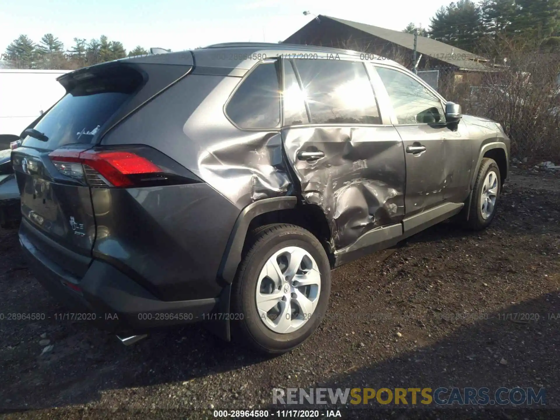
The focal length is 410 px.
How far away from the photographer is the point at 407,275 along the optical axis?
152 inches

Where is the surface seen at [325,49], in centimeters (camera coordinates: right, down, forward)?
(37, -129, 332)

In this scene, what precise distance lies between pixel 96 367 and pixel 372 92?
114 inches

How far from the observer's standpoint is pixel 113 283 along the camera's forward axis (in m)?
2.08

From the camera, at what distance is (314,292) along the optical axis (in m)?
2.81

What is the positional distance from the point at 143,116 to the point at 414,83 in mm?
2771

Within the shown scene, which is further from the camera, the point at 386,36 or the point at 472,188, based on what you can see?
the point at 386,36

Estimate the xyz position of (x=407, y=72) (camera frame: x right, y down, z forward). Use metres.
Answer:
(1.20, -1.29, 3.88)

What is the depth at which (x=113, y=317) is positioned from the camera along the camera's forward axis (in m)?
2.11

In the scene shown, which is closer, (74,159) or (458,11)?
(74,159)

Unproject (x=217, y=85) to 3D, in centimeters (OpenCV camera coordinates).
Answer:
(-37, -73, 243)

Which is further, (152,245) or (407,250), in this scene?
(407,250)

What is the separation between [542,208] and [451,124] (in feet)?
8.47

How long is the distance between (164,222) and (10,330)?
199 centimetres

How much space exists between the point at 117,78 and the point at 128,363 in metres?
1.80

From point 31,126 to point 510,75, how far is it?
9332 millimetres

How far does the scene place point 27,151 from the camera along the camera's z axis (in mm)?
2643

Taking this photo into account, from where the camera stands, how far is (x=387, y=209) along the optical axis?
11.0 ft

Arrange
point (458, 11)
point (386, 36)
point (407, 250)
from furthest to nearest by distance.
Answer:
point (458, 11) > point (386, 36) > point (407, 250)

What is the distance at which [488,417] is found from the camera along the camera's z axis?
216cm

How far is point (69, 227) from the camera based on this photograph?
2.27 meters

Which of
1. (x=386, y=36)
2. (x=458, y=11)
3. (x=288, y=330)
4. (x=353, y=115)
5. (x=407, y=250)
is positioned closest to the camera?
(x=288, y=330)

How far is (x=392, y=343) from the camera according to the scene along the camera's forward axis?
9.25 feet
